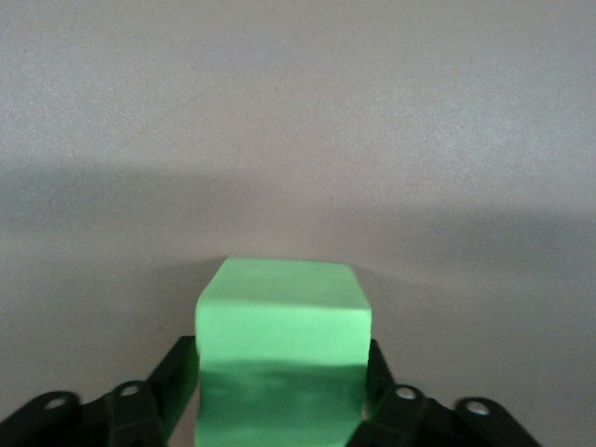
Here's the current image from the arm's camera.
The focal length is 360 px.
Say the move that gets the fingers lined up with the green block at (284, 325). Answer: 0.5 cm right and 3.2 cm up.
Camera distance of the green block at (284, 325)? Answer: 12.4 cm.
